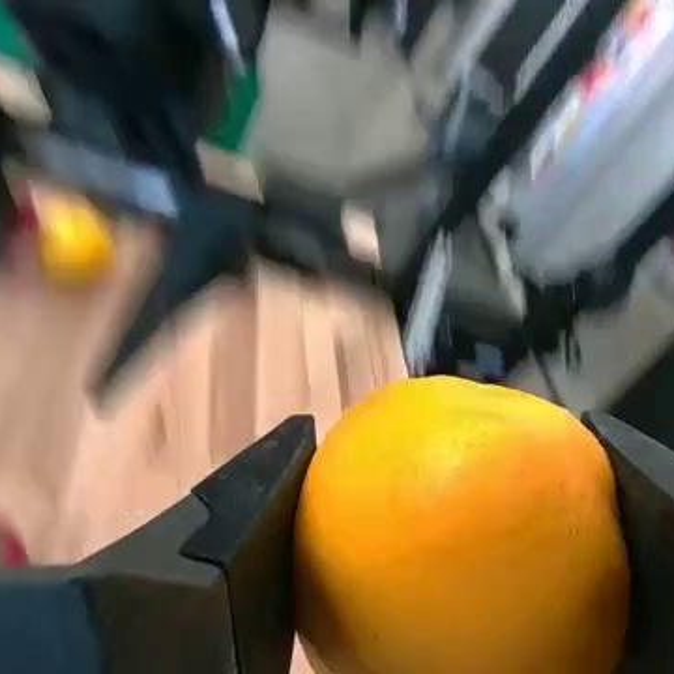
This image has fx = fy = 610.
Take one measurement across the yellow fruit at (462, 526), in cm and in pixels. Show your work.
True size ≈ 4.5 cm
Edges: (296, 526), (618, 526)
Apparent size = 618 - 296 = 322 px
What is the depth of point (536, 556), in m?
0.075
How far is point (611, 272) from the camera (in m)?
0.829
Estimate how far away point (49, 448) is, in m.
0.416
